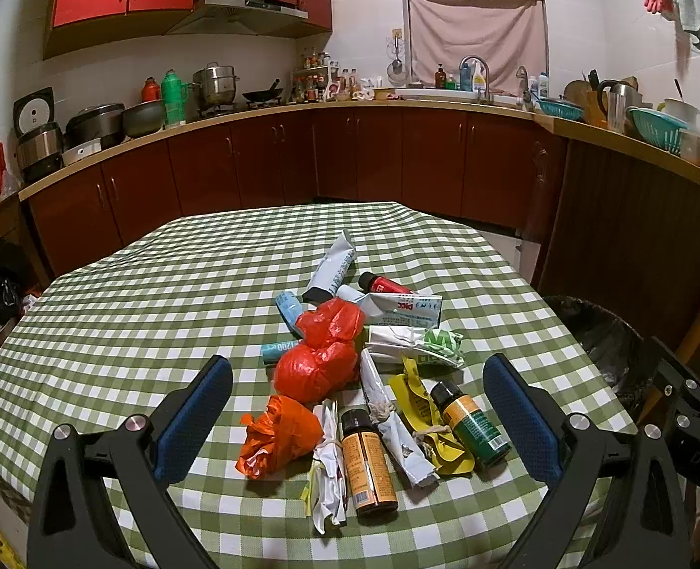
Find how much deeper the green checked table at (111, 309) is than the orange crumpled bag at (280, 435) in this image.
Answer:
6.2 in
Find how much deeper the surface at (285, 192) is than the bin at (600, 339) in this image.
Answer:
59.8 in
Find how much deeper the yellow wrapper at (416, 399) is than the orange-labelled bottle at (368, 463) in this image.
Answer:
1.3 in
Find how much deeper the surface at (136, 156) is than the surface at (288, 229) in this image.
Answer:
17.9 in
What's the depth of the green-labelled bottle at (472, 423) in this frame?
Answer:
6.5 in
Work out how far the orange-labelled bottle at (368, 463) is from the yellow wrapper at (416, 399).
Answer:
2.1 in
